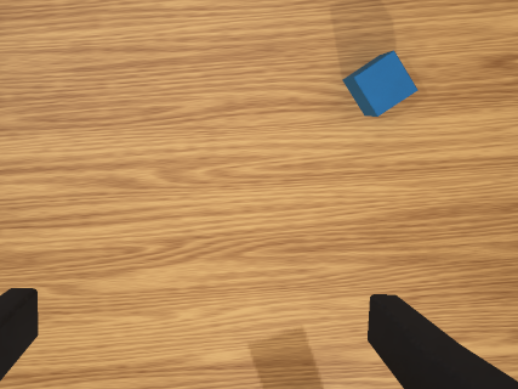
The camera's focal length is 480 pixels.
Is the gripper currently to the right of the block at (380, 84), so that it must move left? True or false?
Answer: false
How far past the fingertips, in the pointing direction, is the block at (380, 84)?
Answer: 9.6 in.
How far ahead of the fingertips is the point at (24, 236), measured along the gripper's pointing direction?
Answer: Around 11.5 in forward.
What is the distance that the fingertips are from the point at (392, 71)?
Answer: That's about 11.6 in.
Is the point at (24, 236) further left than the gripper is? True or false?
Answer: true
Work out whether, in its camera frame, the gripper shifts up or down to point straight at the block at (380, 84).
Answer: Up, in its own frame.
